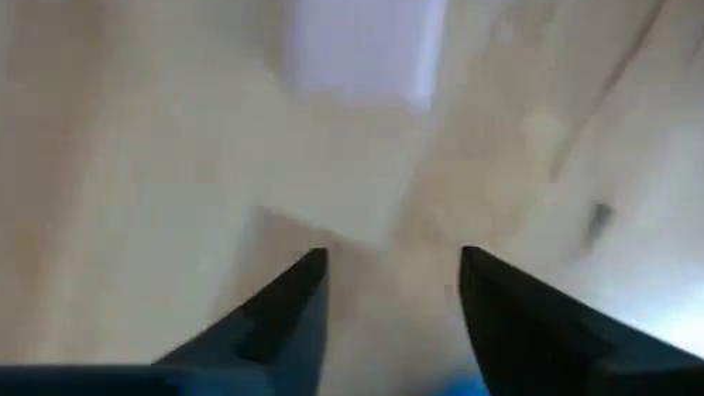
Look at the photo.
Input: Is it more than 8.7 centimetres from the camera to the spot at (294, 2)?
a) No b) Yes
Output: b
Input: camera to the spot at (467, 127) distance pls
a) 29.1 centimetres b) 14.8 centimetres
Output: b
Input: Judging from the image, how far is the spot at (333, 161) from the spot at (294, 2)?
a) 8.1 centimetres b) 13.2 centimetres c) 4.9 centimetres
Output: c
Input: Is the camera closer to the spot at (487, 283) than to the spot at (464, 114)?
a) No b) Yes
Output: b
